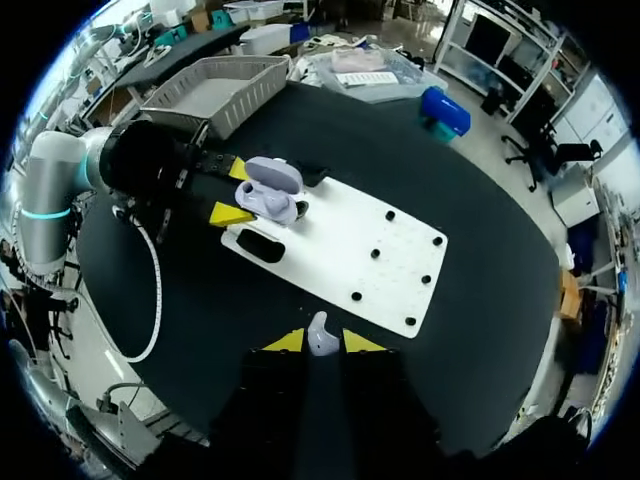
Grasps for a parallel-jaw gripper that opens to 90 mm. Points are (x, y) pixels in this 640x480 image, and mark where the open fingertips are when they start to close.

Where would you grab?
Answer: [[245, 263], [281, 237]]

